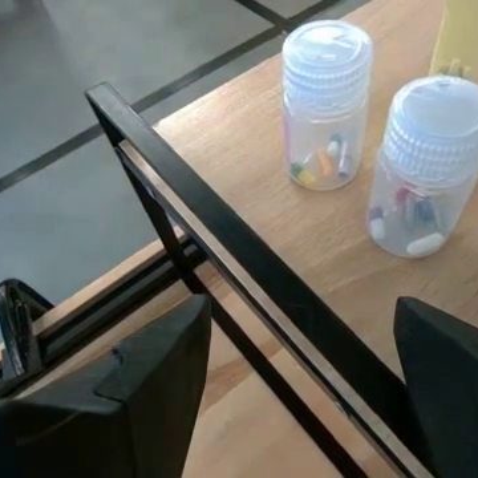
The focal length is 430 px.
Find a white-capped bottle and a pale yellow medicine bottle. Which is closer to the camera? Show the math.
White-capped bottle: at (327, 52), depth ≈ 14.9 cm
Pale yellow medicine bottle: at (469, 35), depth ≈ 18.8 cm
Compare the depths: 14.9 < 18.8
Closer: white-capped bottle
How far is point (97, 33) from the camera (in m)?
1.99
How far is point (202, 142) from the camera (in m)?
0.21
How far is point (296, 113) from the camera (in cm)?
16.0
